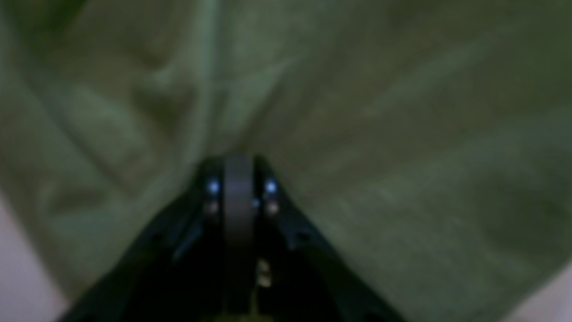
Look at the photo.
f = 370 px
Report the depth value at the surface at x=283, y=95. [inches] It's 5.3 in away.
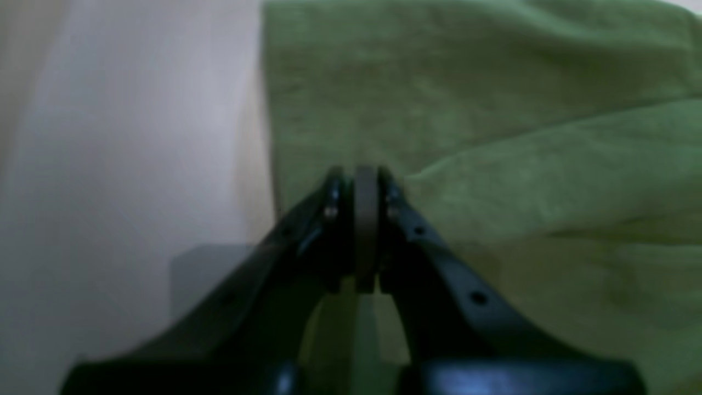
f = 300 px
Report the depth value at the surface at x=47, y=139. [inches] It's 5.1 in away.
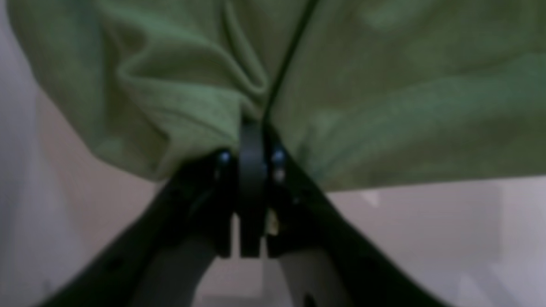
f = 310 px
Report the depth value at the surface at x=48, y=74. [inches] It's 4.8 in away.
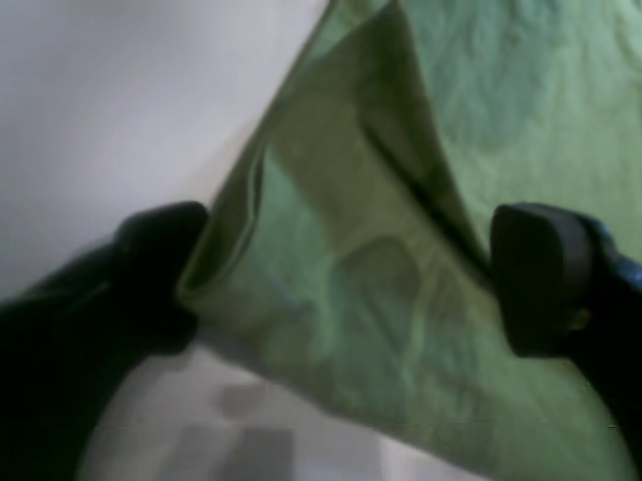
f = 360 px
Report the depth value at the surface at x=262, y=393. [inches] It's 4.0 in away.
